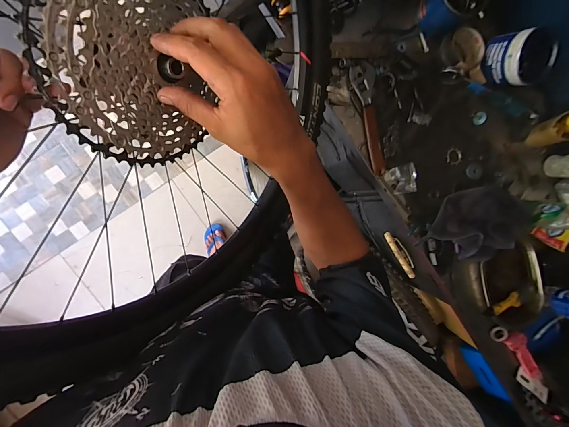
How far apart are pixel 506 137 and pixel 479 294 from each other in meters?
0.374

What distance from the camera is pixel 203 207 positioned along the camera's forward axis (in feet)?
4.517

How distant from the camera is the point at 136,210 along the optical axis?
4.386 feet

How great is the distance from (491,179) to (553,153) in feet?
0.599

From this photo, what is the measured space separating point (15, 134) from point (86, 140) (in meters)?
0.090

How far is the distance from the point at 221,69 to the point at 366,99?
45.6cm

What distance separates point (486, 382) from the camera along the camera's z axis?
1022 mm

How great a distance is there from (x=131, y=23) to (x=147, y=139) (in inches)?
4.10

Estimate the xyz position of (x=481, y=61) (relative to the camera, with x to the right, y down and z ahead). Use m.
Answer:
(0.417, -0.323, 0.613)

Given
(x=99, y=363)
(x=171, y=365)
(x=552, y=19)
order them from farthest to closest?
1. (x=552, y=19)
2. (x=99, y=363)
3. (x=171, y=365)

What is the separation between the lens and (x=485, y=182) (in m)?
0.632

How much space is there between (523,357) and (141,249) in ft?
4.687

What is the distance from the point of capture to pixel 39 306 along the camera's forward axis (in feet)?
4.291

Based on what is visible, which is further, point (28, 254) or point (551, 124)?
point (28, 254)

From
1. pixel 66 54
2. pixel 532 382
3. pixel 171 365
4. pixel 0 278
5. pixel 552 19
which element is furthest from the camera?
pixel 0 278

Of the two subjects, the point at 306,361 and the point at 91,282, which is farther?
the point at 91,282

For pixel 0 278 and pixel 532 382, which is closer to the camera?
pixel 532 382

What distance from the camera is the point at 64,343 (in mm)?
327

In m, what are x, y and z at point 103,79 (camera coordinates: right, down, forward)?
(-0.159, -0.117, 0.254)

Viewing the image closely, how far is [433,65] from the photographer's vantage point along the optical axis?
0.624 m

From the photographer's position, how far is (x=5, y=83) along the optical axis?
9.75 inches

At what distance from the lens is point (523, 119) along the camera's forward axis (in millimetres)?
662

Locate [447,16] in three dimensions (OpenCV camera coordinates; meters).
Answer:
(0.325, -0.393, 0.577)
